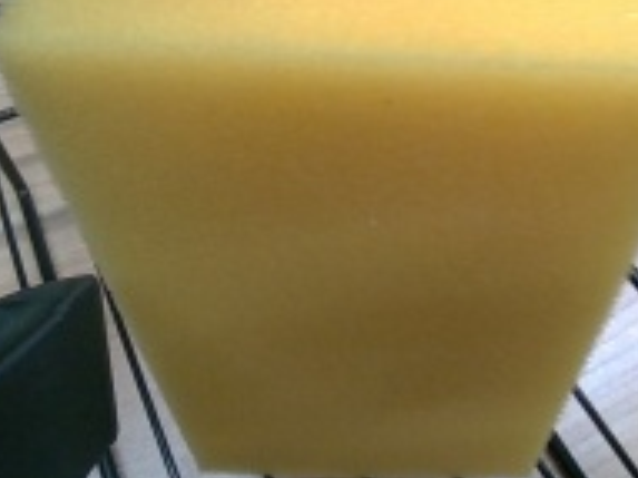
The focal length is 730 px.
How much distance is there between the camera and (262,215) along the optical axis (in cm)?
8.5

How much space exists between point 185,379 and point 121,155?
48 millimetres

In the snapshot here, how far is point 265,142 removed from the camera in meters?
0.08

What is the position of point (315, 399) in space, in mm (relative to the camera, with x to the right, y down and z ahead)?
(0, 27, 120)

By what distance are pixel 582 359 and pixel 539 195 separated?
0.130 ft

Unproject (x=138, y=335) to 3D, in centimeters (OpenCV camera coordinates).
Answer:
(-2.4, 1.3, 10.2)

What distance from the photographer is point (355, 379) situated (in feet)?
0.37

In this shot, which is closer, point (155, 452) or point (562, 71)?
point (562, 71)

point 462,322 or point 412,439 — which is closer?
point 462,322

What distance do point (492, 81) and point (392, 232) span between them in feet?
0.08

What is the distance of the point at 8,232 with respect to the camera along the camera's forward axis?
23.3cm

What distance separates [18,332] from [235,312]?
3.1cm

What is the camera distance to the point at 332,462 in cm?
14.1

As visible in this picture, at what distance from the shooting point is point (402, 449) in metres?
0.13

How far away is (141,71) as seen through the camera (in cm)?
7.1

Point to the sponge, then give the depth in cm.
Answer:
(362, 178), 7.9 cm

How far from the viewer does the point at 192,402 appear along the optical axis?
12.3cm

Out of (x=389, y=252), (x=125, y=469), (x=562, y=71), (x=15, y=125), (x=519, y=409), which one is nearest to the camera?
(x=562, y=71)
